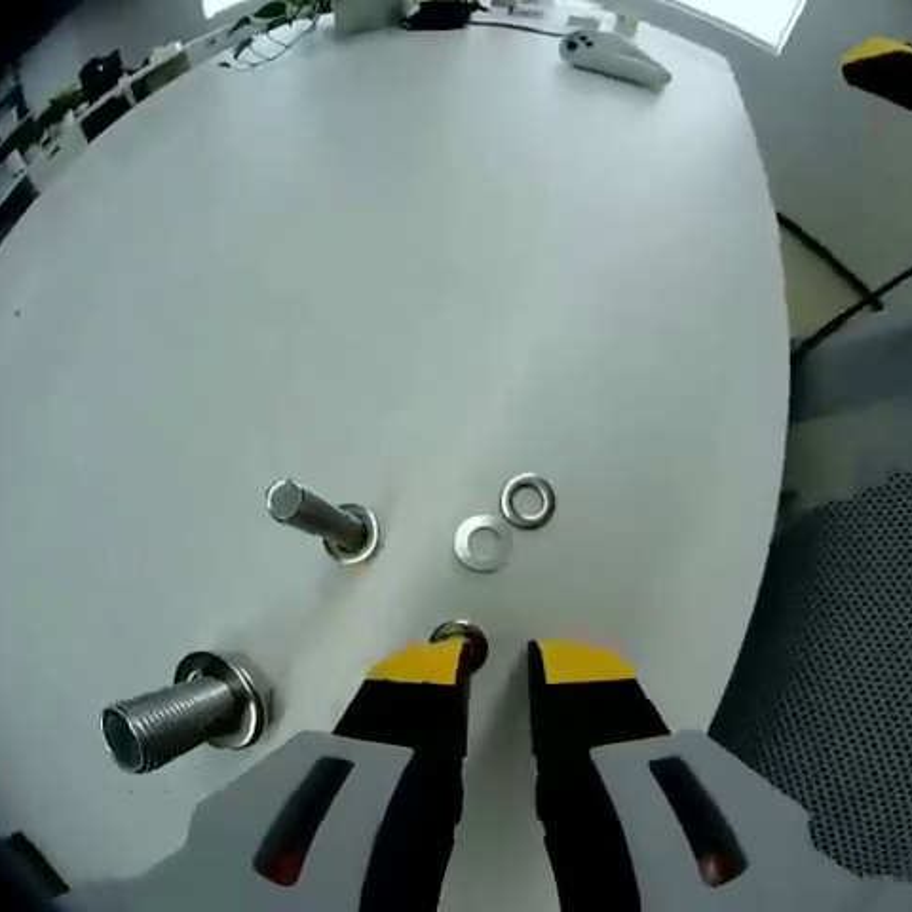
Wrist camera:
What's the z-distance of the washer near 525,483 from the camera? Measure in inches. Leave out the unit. 5.7
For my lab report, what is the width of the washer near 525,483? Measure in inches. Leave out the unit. 0.8
